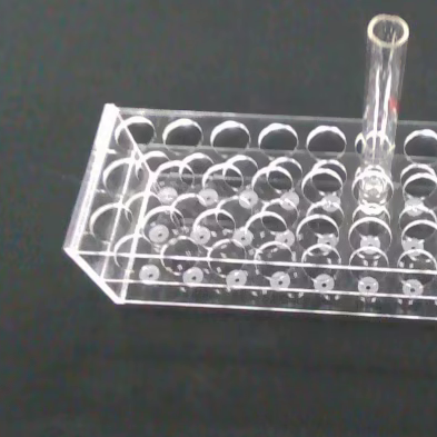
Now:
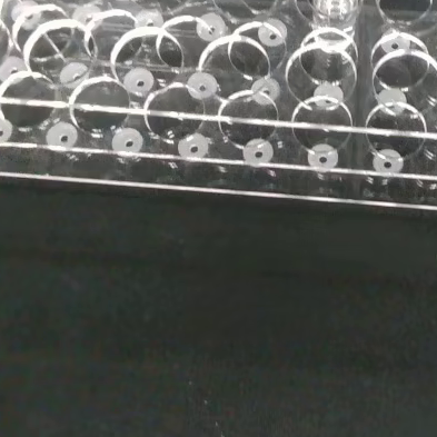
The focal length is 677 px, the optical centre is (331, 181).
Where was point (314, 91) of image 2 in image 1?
[361, 242]
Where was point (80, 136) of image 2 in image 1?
[205, 276]
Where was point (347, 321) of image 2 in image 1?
[389, 400]
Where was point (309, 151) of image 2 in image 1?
[359, 282]
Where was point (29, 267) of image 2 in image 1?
[171, 365]
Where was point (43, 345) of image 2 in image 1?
[182, 419]
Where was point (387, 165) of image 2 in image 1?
[412, 290]
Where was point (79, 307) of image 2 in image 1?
[205, 392]
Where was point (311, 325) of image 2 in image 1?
[364, 403]
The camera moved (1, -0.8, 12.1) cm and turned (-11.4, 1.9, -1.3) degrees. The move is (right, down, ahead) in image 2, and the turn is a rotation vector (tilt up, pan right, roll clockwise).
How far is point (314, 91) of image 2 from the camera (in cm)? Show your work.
Match in image 1: (361, 242)
Lens distortion: small
Corrected for the turn = (361, 242) rotated by (11.4, -1.9, 1.3) degrees = (339, 107)
Parallax in x = 339 - 314 = 25 px
Pixels from centre = 339 - 331 = 8 px
Depth = (focal length · move right - pixels from centre · move ahead) / parallax = (677 · 1 - 8 · 12.1) / 25 = (677 - 96.8) / 25 = 580.2 / 25 = 23.2 cm
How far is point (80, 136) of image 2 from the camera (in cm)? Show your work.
Match in image 1: (205, 276)
Lens distortion: small
Corrected for the turn = (205, 276) rotated by (11.4, -1.9, 1.3) degrees = (182, 138)
Parallax in x = 182 - 80 = 102 px
Pixels from centre = 182 - 331 = -149 px
Depth = (focal length · move right - pixels from centre · move ahead) / parallax = (677 · 1 - (-149) · 12.1) / 102 = (677 - (-1802.9)) / 102 = 2479.9 / 102 = 24.3 cm
